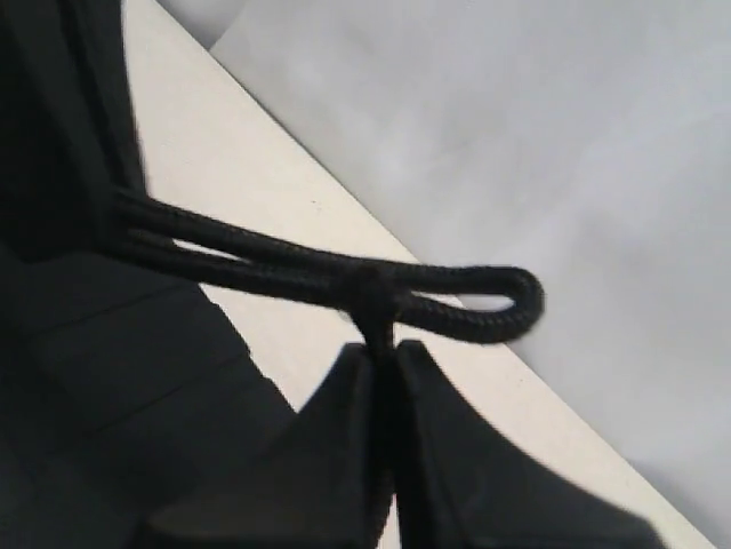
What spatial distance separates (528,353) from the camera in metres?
0.44

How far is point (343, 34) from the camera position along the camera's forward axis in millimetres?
408

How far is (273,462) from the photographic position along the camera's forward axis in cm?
7.2

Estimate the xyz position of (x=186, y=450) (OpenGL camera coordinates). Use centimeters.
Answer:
(-5.8, -6.4, -18.4)

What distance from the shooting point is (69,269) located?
20.2 cm

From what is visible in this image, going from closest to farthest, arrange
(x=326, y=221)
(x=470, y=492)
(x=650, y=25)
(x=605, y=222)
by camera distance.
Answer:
(x=470, y=492), (x=650, y=25), (x=605, y=222), (x=326, y=221)

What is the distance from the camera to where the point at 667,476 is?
0.42 metres

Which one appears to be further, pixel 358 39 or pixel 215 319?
pixel 358 39

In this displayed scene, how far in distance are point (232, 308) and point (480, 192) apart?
19.3 cm

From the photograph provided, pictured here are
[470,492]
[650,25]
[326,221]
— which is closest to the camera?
[470,492]

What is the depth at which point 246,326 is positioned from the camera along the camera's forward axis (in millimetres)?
313

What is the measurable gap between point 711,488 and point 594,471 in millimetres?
91

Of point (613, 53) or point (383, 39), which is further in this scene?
point (383, 39)

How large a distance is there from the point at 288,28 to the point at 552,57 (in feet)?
0.65

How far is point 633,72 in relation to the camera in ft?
1.09

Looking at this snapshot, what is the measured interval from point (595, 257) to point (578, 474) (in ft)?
0.48

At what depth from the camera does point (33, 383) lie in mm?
172

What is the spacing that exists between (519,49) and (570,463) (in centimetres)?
27.8

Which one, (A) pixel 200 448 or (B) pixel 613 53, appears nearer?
(A) pixel 200 448

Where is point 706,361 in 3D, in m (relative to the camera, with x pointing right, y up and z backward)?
(0.226, -0.073, -0.376)

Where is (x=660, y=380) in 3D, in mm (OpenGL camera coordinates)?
(206, -89, -395)

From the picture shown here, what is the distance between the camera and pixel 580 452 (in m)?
0.40

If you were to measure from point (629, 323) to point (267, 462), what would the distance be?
37.3cm
